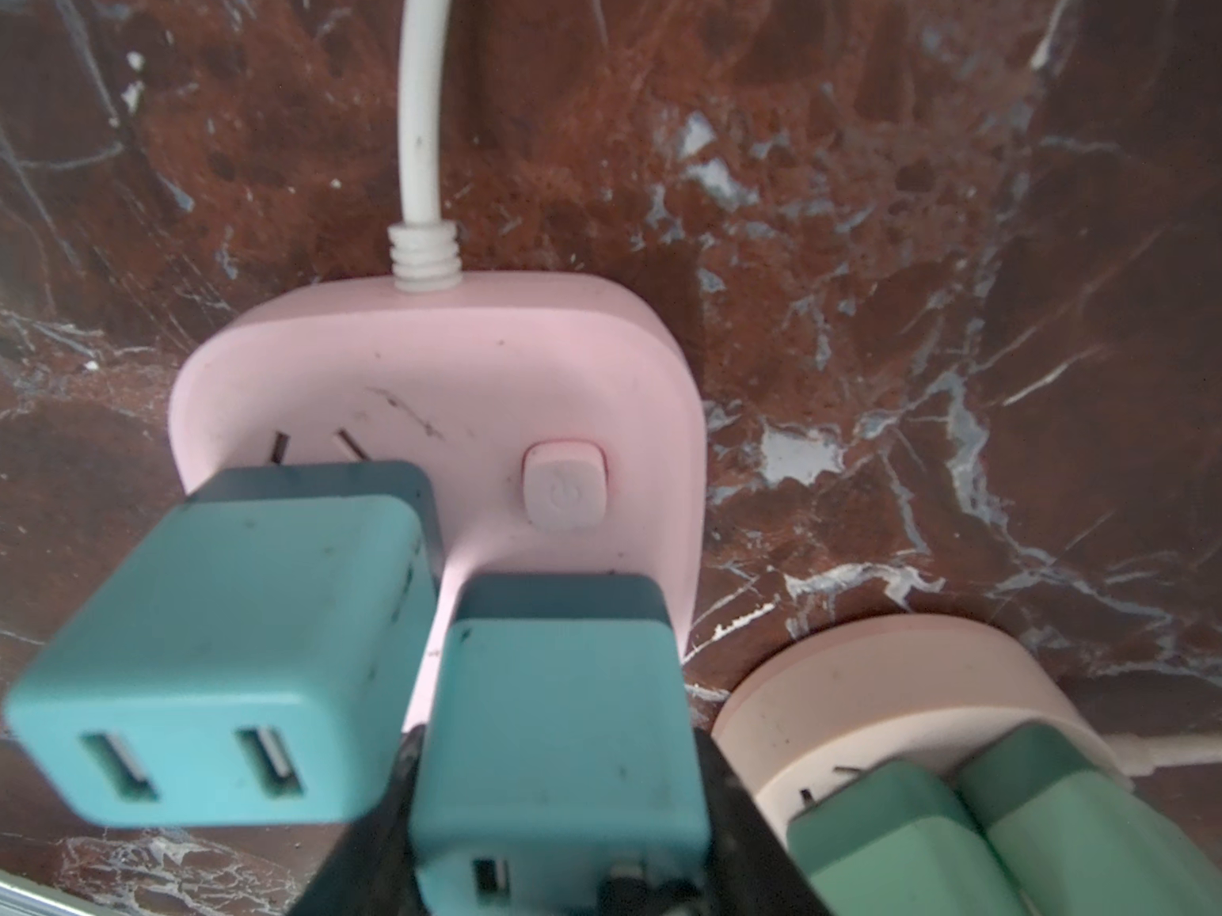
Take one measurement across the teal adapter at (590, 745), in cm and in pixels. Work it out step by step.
Actual size ~ 3.9 cm
Edges: (424, 745), (694, 745)
Size in the image = 694 - 424 = 270 px
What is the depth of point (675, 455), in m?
0.094
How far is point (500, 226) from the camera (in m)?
0.106
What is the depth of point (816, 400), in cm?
12.2
